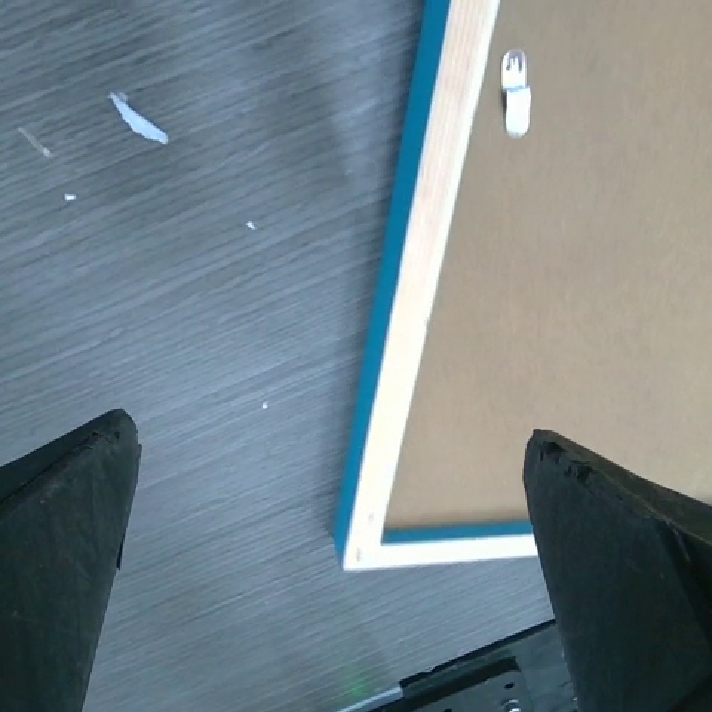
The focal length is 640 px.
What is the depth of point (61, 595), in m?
0.11
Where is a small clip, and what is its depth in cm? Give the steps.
Position in the image: (513, 60)
Edge pixels: (513, 51), (519, 137)
Apparent size = √((519 − 513)² + (137 − 51)²) = 86 px
Actual size ≈ 2.6 cm
Distance from the camera = focal length × actual size / apparent size = 640 × 2.6 / 86 = 19.3 cm
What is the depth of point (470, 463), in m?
0.28
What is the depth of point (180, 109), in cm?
18.9
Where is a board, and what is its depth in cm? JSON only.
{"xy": [675, 289], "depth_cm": 25.7}
